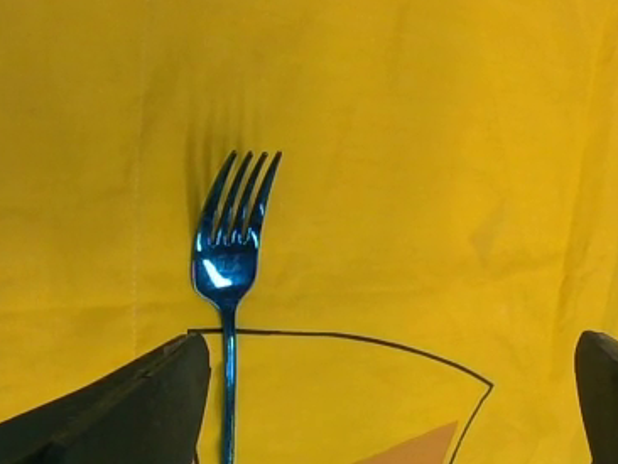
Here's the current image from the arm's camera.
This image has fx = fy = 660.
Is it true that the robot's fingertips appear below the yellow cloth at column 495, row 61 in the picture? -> yes
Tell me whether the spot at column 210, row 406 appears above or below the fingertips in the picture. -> below
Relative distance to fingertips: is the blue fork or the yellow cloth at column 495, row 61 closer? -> blue fork
